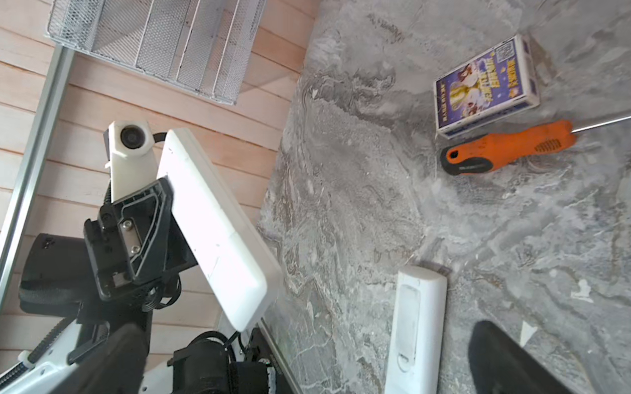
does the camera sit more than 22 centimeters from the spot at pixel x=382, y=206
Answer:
yes
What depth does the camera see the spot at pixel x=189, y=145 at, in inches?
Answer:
8.8 inches
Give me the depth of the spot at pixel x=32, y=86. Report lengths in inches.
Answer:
22.3 inches
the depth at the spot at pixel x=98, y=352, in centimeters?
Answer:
8.4 centimeters
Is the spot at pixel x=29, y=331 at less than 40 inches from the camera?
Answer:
yes
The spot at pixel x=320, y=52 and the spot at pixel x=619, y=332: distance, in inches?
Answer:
22.8 inches
